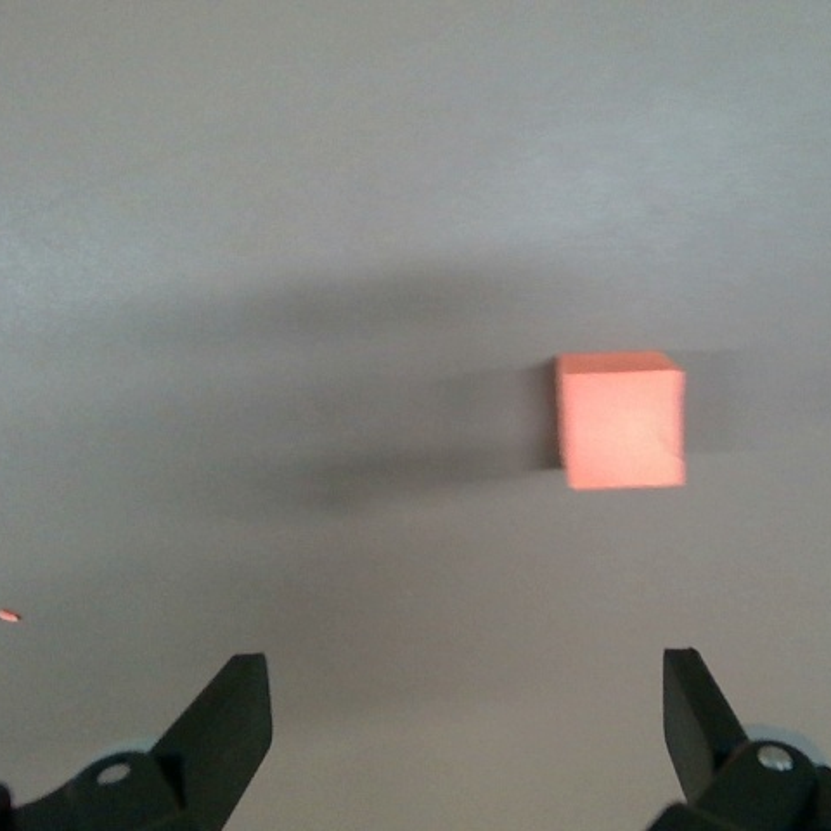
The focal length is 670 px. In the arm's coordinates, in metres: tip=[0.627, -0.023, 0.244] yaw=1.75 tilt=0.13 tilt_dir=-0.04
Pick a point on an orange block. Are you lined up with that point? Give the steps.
Orange block: pixel (622, 423)
Where the gripper would land: (501, 415)
Error right in the image ≈ 0.066 m
Error up in the image ≈ 0.009 m
Image right, in the arm's axes = (cos(yaw), sin(yaw)) = (cos(1.75), sin(1.75)) = (-0.178, 0.984)
Image up, in the arm's axes = (-sin(yaw), cos(yaw)) = (-0.984, -0.178)
Move = error right × image right + error up × image up = 0.066 × (-0.178, 0.984) + 0.009 × (-0.984, -0.178) = (-0.021, 0.063) m
Target = tip + move = (0.627, -0.023) + (-0.021, 0.063) = (0.606, 0.040) m
Length of the move = √((-0.021)² + 0.063²) = 0.066 m
Lined up (within 0.02 m)? 0.066 ≥ 0.02, so no
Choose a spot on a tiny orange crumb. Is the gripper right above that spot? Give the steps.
Tiny orange crumb: pixel (7, 615)
Where the gripper would land: (501, 415)
Error right in the image ≈ -0.340 m
Error up in the image ≈ -0.141 m
Image right, in the arm's axes = (cos(yaw), sin(yaw)) = (cos(1.75), sin(1.75)) = (-0.178, 0.984)
Image up, in the arm's axes = (-sin(yaw), cos(yaw)) = (-0.984, -0.178)
Move = error right × image right + error up × image up = -0.340 × (-0.178, 0.984) + (-0.141) × (-0.984, -0.178) = (0.199, -0.309) m
Target = tip + move = (0.627, -0.023) + (0.199, -0.309) = (0.826, -0.332) m
Length of the move = √(0.199² + (-0.309)²) = 0.368 m
Lined up (within 0.02 m)? 0.368 ≥ 0.02, so no
